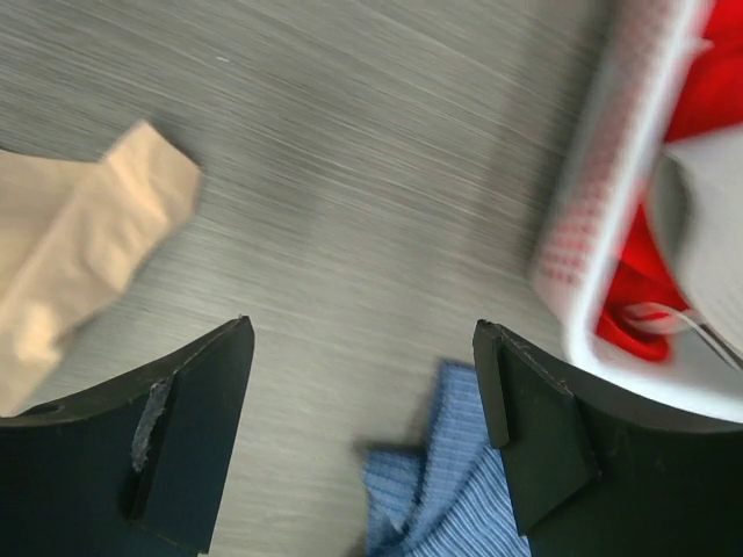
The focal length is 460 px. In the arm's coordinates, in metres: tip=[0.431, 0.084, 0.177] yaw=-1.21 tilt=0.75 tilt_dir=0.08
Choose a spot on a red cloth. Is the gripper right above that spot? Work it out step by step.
Red cloth: at (711, 101)
Where the gripper would land: (308, 266)
Gap right in the picture ≈ 0.207 m
Gap up in the picture ≈ 0.098 m
Picture right, in the arm's axes = (cos(yaw), sin(yaw)) = (cos(-1.21), sin(-1.21)) = (0.353, -0.936)
Picture up, in the arm's axes = (-sin(yaw), cos(yaw)) = (0.936, 0.353)
Move = gap right * picture right + gap up * picture up = 0.207 * (0.353, -0.936) + 0.098 * (0.936, 0.353) = (0.165, -0.159) m
Target = tip + move = (0.431, 0.084) + (0.165, -0.159) = (0.596, -0.075) m
Distance to move = sqrt(0.165^2 + (-0.159)^2) = 0.229 m
Lined up (within 0.02 m)? 0.229 >= 0.02, so no
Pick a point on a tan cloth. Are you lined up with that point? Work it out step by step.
Tan cloth: at (81, 223)
Where the gripper would land: (308, 266)
Gap right in the picture ≈ -0.131 m
Gap up in the picture ≈ 0.029 m
Picture right, in the arm's axes = (cos(yaw), sin(yaw)) = (cos(-1.21), sin(-1.21)) = (0.353, -0.936)
Picture up, in the arm's axes = (-sin(yaw), cos(yaw)) = (0.936, 0.353)
Move = gap right * picture right + gap up * picture up = -0.131 * (0.353, -0.936) + 0.029 * (0.936, 0.353) = (-0.019, 0.133) m
Target = tip + move = (0.431, 0.084) + (-0.019, 0.133) = (0.412, 0.217) m
Distance to move = sqrt((-0.019)^2 + 0.133^2) = 0.134 m
Lined up (within 0.02 m)? 0.134 >= 0.02, so no
